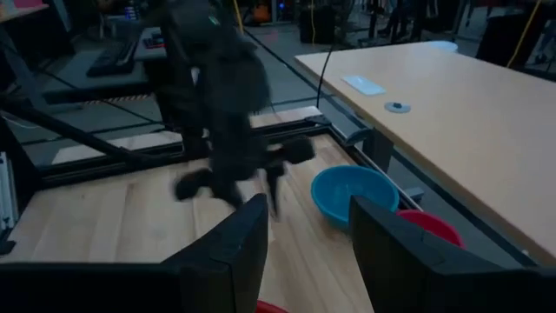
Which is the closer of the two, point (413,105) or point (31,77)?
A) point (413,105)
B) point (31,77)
A)
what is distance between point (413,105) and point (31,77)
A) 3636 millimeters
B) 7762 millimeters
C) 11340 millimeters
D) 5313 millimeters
A)
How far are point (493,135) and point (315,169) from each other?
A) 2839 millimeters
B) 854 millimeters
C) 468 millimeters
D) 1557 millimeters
C)
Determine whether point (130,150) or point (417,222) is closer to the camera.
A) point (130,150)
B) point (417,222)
B)
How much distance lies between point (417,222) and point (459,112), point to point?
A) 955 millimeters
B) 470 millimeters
B)
